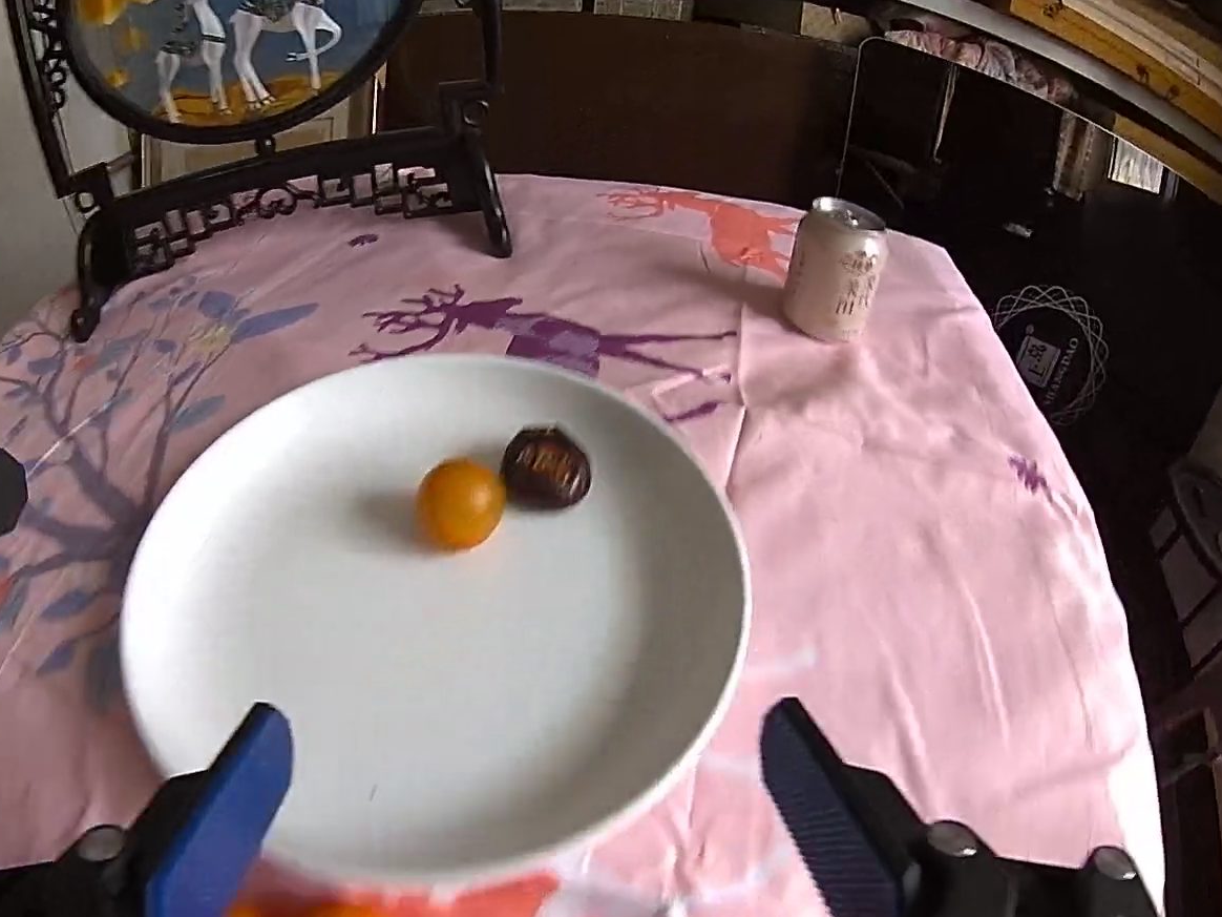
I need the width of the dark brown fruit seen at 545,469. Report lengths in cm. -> Maybe 4.1 centimeters.
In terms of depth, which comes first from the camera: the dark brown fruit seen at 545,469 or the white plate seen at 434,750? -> the white plate
